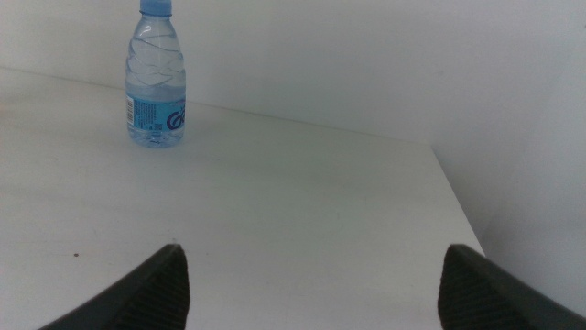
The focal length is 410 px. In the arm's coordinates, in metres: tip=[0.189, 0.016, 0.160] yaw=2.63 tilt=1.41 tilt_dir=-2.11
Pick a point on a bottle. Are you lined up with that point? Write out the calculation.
Bottle: pixel (156, 71)
Spot straight below the gripper: below the image
Gap right in the image ≈ -0.147 m
Gap up in the image ≈ 0.360 m
Image right, in the arm's axes = (cos(yaw), sin(yaw)) = (cos(2.63), sin(2.63)) = (-0.872, 0.490)
Image up, in the arm's axes = (-sin(yaw), cos(yaw)) = (-0.490, -0.872)
Move = gap right * image right + gap up * image up = -0.147 * (-0.872, 0.490) + 0.360 * (-0.490, -0.872) = (-0.048, -0.386) m
New position = tip + move = (0.189, 0.016) + (-0.048, -0.386) = (0.141, -0.370) m
Distance to move = sqrt((-0.048)^2 + (-0.386)^2) = 0.389 m
Lined up (within 0.02 m)? 0.389 >= 0.02, so no
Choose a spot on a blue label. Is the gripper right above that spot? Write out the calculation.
Blue label: pixel (153, 115)
Spot straight below the gripper: below the image
Gap right in the image ≈ -0.147 m
Gap up in the image ≈ 0.358 m
Image right, in the arm's axes = (cos(yaw), sin(yaw)) = (cos(2.63), sin(2.63)) = (-0.872, 0.490)
Image up, in the arm's axes = (-sin(yaw), cos(yaw)) = (-0.490, -0.872)
Move = gap right * image right + gap up * image up = -0.147 * (-0.872, 0.490) + 0.358 * (-0.490, -0.872) = (-0.047, -0.384) m
New position = tip + move = (0.189, 0.016) + (-0.047, -0.384) = (0.142, -0.368) m
Distance to move = sqrt((-0.047)^2 + (-0.384)^2) = 0.387 m
Lined up (within 0.02 m)? 0.387 >= 0.02, so no
